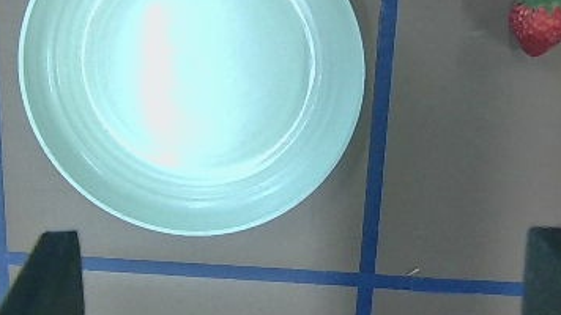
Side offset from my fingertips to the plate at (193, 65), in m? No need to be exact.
Close to 0.05 metres left.
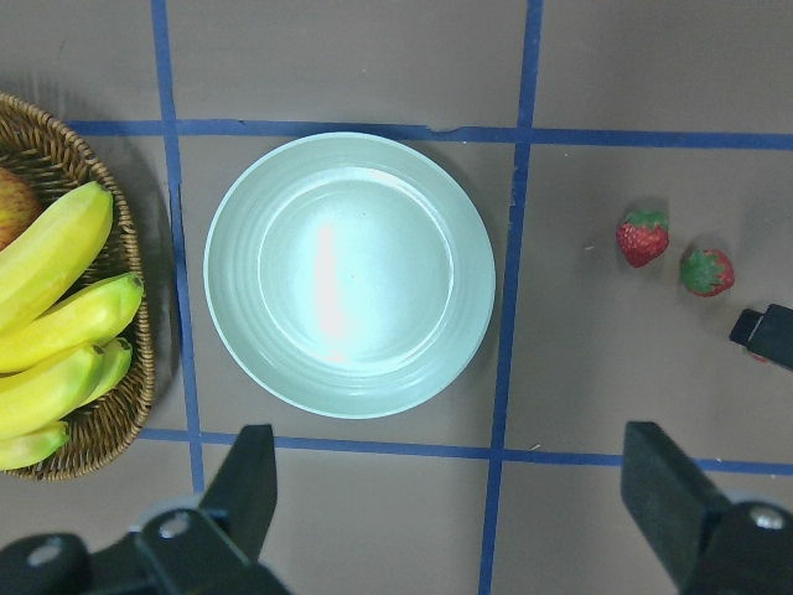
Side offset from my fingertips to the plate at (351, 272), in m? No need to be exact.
Close to 0.06 metres left.
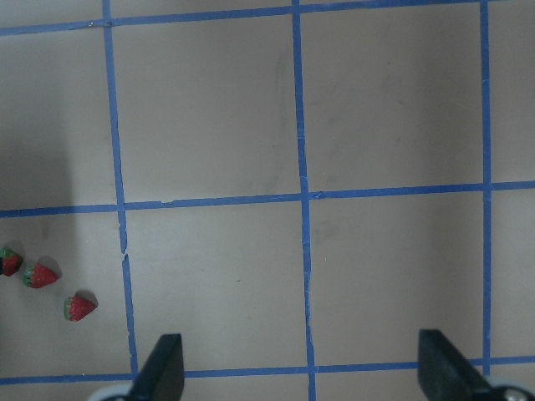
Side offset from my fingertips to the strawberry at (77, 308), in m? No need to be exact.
Close to 0.27 metres left.
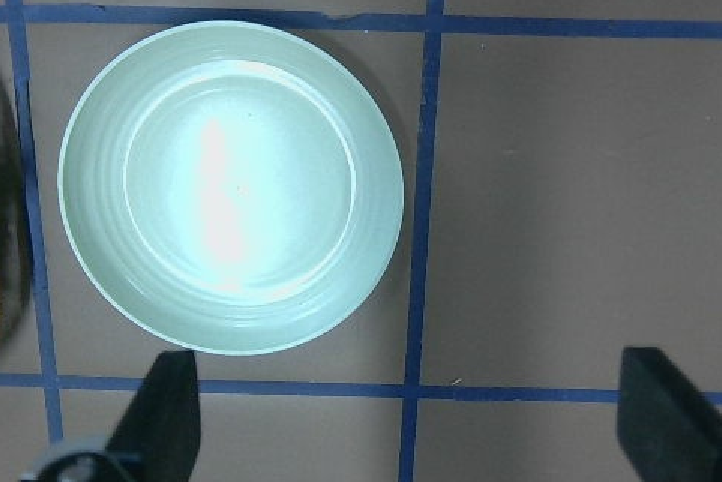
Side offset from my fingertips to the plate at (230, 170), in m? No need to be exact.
Close to 0.09 metres left.
